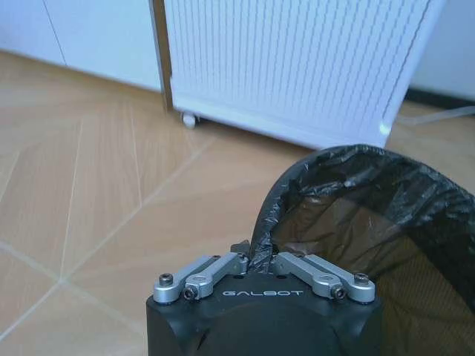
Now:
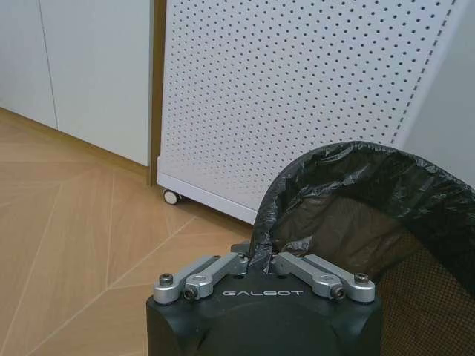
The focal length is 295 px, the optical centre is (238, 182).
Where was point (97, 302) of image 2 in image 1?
[134, 216]
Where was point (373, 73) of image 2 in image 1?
out of view
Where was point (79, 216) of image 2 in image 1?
[104, 146]
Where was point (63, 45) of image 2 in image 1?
out of view
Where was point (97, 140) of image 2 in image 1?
[108, 70]
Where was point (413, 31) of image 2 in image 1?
out of view
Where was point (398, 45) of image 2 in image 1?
out of view
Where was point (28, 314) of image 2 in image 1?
[77, 229]
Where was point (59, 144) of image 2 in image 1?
[71, 82]
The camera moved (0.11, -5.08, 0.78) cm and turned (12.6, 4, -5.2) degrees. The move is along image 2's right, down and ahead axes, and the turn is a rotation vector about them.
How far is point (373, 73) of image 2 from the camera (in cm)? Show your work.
In image 1: out of view, so can't triangulate
Depth by eye ≈ 49.8 cm
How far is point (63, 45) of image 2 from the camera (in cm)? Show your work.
In image 1: out of view, so can't triangulate
Depth by eye ≈ 83.2 cm
